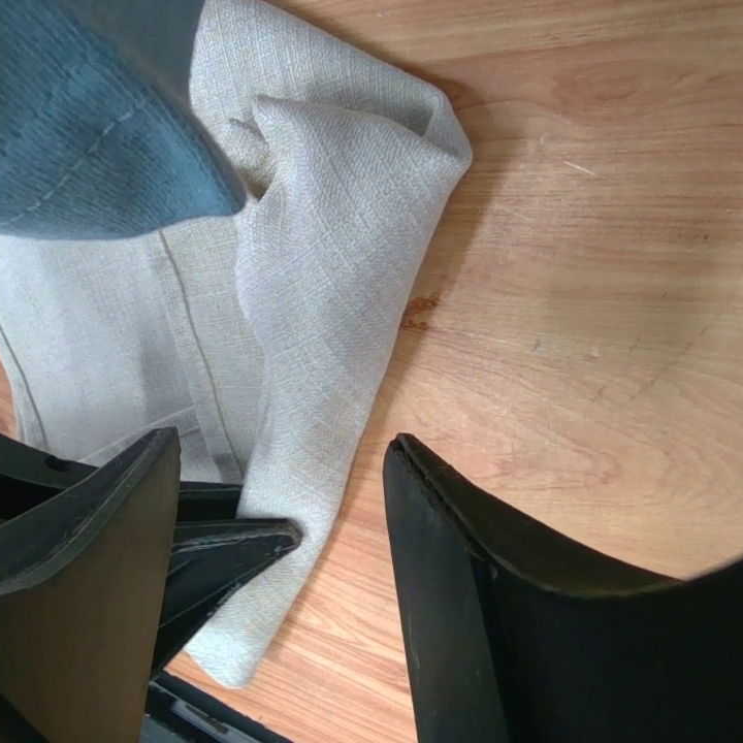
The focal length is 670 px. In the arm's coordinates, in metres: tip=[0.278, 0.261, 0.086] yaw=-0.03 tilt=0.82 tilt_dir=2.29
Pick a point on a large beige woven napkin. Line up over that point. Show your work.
Large beige woven napkin: at (208, 328)
Where the gripper would land: (418, 364)
Error right in the image: about -0.086 m
Error up in the image: about -0.001 m
Image right, in the arm's axes = (cos(yaw), sin(yaw)) = (cos(-0.03), sin(-0.03)) = (1.000, -0.030)
Image up, in the arm's axes = (-sin(yaw), cos(yaw)) = (0.030, 1.000)
Move = error right * image right + error up * image up = -0.086 * (1.000, -0.030) + (-0.001) * (0.030, 1.000) = (-0.086, 0.002) m
New position = tip + move = (0.278, 0.261) + (-0.086, 0.002) = (0.192, 0.263) m
Distance to move = sqrt((-0.086)^2 + 0.002^2) = 0.086 m
Lined up before moving (within 0.02 m)? 0.086 >= 0.02, so no
